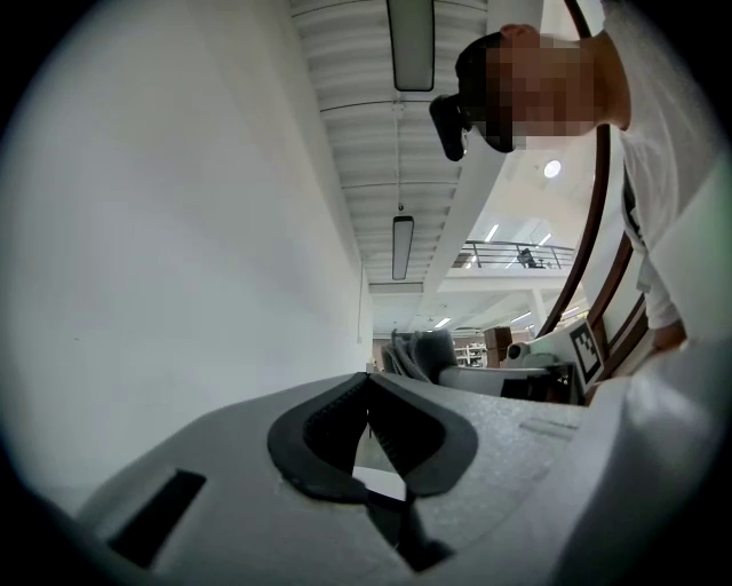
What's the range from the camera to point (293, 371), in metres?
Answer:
0.685 metres.
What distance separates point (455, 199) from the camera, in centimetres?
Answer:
148.5 centimetres.
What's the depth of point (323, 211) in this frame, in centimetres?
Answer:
102.1 centimetres.
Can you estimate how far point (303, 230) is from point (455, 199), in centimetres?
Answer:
150.5 centimetres.
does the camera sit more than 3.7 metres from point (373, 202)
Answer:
No.
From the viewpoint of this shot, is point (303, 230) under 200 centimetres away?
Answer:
Yes.
